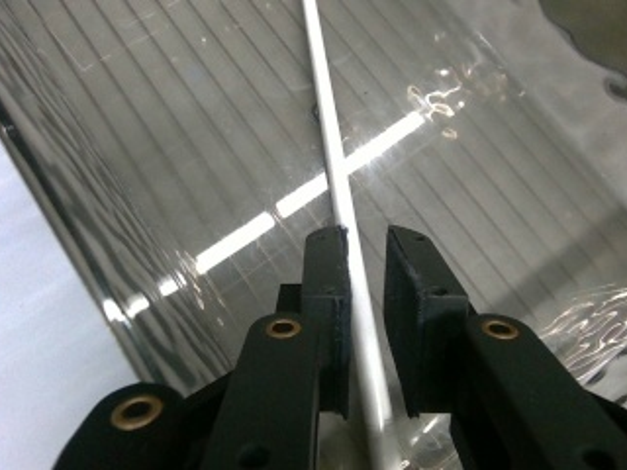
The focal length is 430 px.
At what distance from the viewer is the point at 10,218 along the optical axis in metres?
0.15

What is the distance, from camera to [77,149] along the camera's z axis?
0.404 ft

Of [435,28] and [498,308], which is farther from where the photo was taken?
[435,28]

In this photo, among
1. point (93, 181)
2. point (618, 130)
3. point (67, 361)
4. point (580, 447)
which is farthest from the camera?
point (618, 130)

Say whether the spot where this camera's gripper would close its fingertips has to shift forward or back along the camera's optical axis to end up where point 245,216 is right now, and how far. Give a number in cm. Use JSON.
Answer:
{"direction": "forward", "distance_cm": 3.7}

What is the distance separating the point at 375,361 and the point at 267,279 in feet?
0.15

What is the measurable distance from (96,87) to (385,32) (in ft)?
0.37

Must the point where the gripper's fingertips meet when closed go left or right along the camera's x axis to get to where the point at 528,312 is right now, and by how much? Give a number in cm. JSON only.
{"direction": "right", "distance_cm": 6.1}

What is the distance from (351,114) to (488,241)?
0.226 feet

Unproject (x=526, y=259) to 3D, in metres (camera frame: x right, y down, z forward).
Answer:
(0.076, 0.009, 0.149)

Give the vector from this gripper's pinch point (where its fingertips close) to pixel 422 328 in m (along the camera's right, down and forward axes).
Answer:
(0.006, 0.009, -0.039)

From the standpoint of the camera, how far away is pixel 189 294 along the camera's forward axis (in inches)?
5.65

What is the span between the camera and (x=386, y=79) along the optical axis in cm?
16.5

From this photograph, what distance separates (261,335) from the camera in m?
0.07

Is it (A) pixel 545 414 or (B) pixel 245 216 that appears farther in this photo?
(B) pixel 245 216

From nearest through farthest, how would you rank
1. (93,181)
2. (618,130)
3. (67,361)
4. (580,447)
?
(580,447)
(93,181)
(67,361)
(618,130)

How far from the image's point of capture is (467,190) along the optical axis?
6.06 inches

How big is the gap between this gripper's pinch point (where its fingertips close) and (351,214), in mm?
39

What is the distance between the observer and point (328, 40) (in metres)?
0.17

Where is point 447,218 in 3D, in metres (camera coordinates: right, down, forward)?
(0.048, -0.006, 0.151)

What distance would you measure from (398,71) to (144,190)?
4.18 inches

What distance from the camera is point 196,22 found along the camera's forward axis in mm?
169

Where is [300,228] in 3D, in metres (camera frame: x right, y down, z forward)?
(-0.004, -0.002, 0.150)

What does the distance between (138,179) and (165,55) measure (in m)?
0.05

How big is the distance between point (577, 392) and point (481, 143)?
0.401ft

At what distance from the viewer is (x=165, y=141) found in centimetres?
15.7
